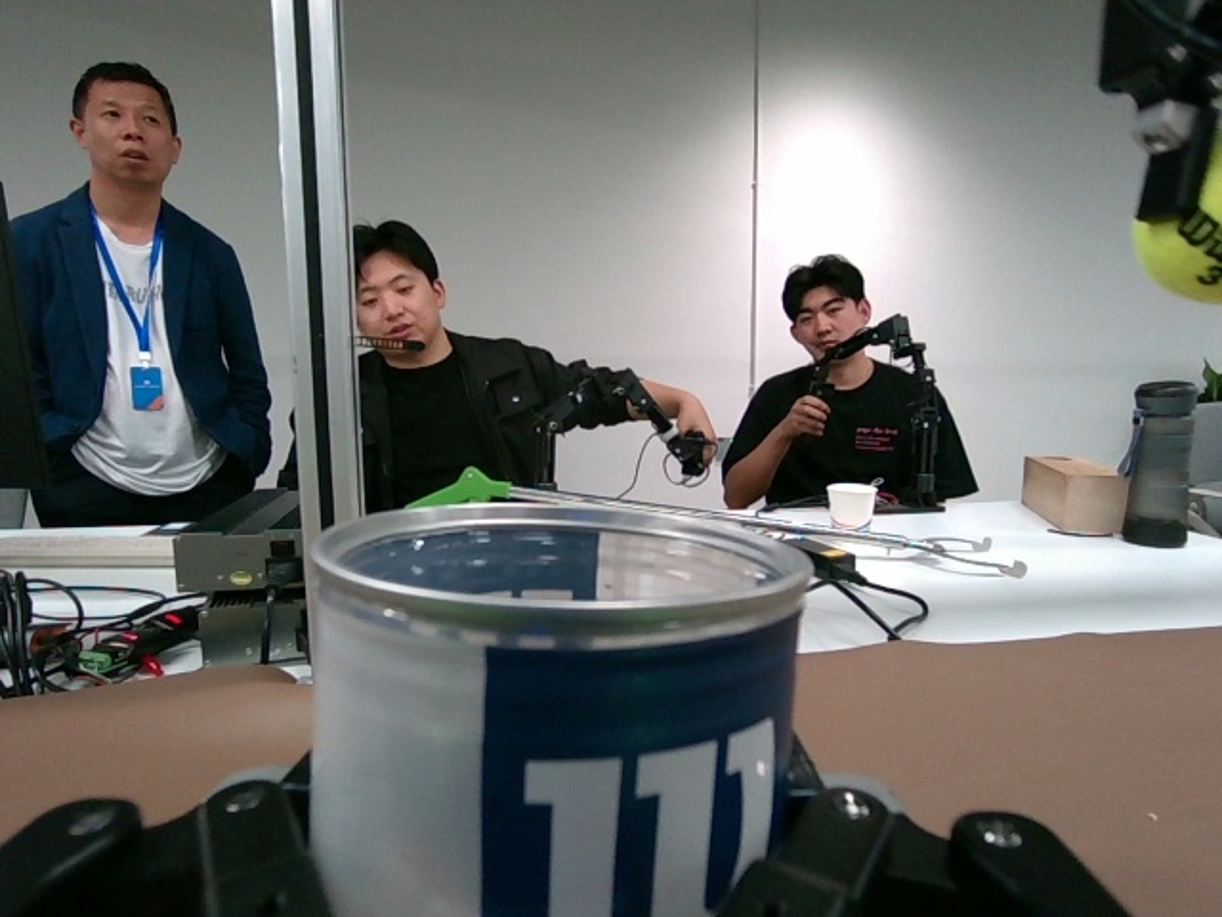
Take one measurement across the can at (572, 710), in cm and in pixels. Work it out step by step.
Real size ≈ 7.2 cm
Endpoints: (316, 708), (792, 712)
Size in pixels = √((792 - 316)² + (712 - 708)²) = 476 px
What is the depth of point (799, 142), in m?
3.627
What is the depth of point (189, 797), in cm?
44.2
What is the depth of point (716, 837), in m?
0.104
